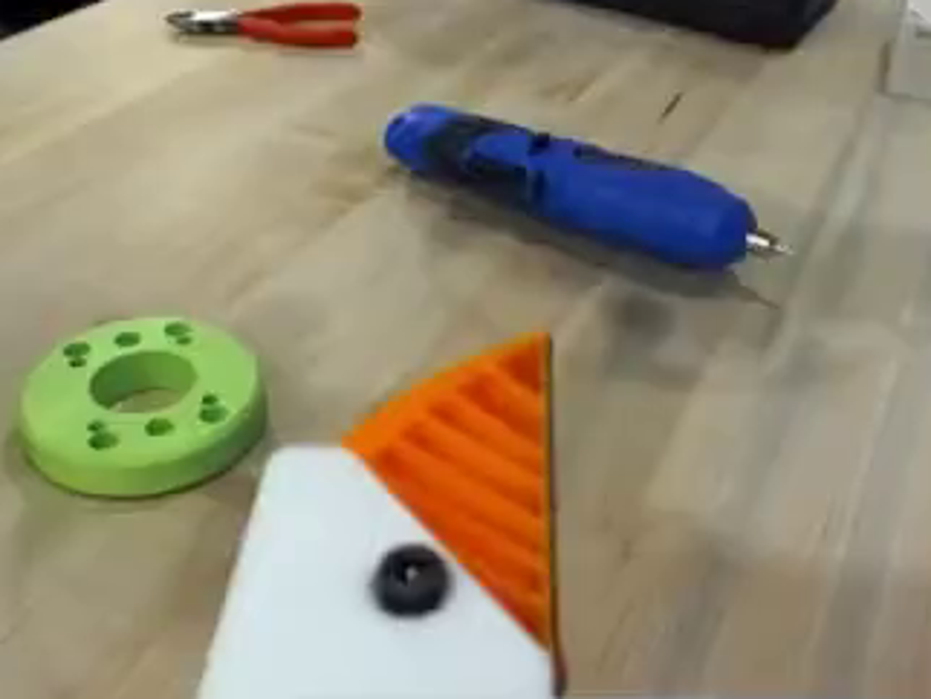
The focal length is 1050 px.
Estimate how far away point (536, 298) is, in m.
0.498
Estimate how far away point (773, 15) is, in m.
0.763
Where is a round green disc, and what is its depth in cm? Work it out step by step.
Pixel: (140, 417)
Opposite edges: (21, 407), (264, 407)
Size in the image = 264 - 21 = 243 px
True size ≈ 8.6 cm
Distance from the camera = focal length · true size / size in the image = 1050 · 8.6 / 243 = 37.2 cm
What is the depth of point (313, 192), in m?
0.565
